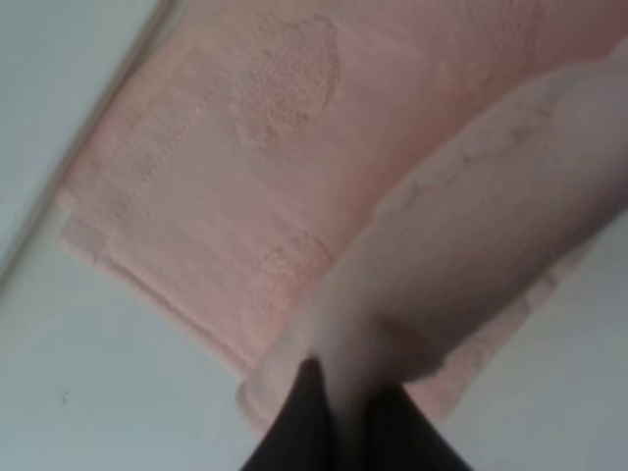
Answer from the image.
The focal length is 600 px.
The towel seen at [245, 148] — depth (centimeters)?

18.9 cm

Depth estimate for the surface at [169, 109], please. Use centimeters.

19.4 cm

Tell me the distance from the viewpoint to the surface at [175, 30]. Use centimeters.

19.5 cm

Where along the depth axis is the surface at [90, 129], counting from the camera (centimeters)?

19.8 cm

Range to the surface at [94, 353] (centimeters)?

19.7 cm

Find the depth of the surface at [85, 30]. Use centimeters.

19.9 cm

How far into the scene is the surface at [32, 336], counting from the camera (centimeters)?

20.0 cm

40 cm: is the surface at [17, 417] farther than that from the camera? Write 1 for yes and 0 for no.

0

